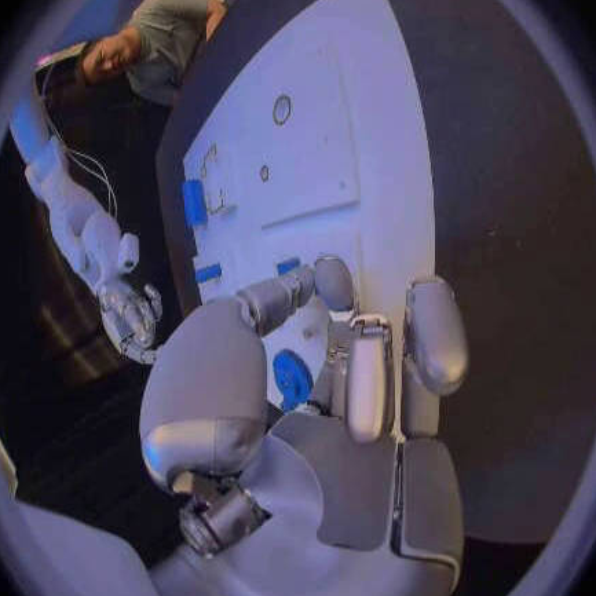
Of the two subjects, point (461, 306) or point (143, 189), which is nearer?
point (461, 306)

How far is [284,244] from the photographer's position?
0.177 meters

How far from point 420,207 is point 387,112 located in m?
0.056

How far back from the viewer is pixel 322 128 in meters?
0.122

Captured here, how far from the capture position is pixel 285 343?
0.695ft

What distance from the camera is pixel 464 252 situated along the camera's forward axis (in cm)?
9.1

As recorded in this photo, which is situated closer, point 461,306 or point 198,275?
point 461,306

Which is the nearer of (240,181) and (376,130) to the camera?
(376,130)

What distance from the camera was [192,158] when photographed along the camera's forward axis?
26.4 centimetres

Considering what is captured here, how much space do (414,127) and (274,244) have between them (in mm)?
144

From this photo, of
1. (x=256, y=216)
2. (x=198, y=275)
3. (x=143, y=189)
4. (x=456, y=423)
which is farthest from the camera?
(x=143, y=189)

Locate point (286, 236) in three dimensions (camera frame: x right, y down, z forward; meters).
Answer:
(-0.010, -0.046, 0.173)

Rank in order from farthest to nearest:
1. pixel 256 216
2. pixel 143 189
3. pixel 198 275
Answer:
1. pixel 143 189
2. pixel 198 275
3. pixel 256 216

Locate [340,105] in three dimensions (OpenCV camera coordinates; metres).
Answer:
(0.031, -0.114, 0.110)

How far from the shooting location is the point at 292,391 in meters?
0.204

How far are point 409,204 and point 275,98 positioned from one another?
0.455 ft

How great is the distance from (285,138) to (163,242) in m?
0.548

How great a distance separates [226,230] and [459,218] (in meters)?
0.246

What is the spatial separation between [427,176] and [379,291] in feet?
0.238

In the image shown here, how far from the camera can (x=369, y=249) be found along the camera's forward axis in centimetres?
13.0

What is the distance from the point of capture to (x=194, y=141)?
247mm

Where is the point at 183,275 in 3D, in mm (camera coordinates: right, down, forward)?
(-282, -46, 417)

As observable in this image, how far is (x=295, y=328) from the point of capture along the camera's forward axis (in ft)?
0.640
